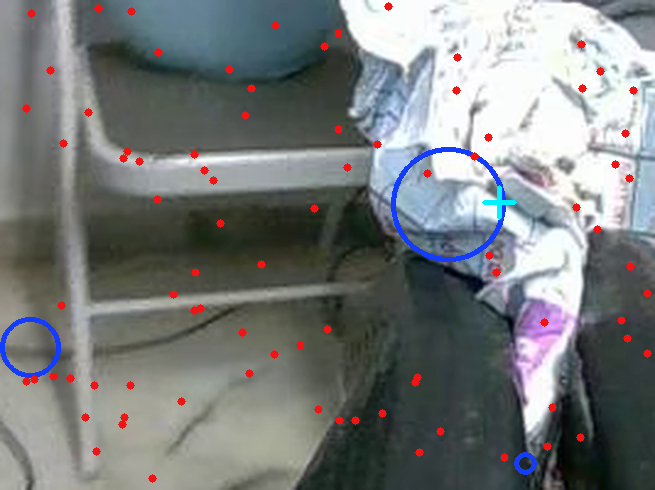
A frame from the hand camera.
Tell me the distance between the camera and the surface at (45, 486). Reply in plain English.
The depth is 113.6 cm.
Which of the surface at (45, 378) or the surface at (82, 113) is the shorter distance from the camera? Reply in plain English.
the surface at (82, 113)
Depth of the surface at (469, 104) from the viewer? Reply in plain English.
Estimated at 8.9 cm.
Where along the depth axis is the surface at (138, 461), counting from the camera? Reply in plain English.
Around 117.8 cm.
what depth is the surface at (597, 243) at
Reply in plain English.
It's 9.0 cm away.
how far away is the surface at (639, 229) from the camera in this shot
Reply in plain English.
I'd estimate 10.2 cm.
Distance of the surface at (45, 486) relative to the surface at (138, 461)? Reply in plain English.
Somewhere around 10.2 cm.
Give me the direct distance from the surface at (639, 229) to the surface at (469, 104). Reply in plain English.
roughly 2.6 cm
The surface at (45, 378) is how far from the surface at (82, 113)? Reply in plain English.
It's about 36.8 cm.
